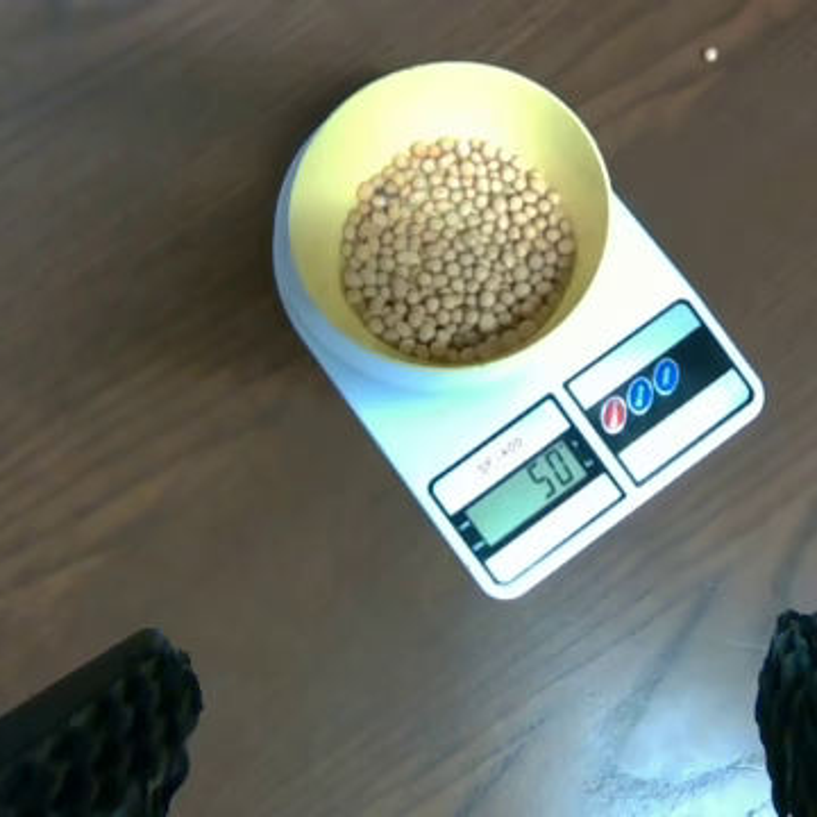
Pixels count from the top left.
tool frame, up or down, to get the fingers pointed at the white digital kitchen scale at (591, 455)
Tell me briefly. Move the gripper down.
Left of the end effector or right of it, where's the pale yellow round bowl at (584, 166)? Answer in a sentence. The side of the gripper that the pale yellow round bowl at (584, 166) is on is the right.
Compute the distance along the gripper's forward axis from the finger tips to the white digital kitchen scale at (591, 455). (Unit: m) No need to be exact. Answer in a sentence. Depth-wise, along the approach, the white digital kitchen scale at (591, 455) lies in front of the fingers by 0.21 m.
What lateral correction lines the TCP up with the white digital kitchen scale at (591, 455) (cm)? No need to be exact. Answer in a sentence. The lateral shift required before the jaws line up with the white digital kitchen scale at (591, 455) is 5 cm right.
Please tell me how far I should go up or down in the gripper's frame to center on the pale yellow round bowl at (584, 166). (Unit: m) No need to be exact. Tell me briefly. You'd move 0.03 m up.
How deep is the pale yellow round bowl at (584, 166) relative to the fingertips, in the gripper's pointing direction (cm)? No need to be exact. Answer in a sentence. The forward distance from the fingertips along the gripper's pointing direction to the pale yellow round bowl at (584, 166) is 22 cm.
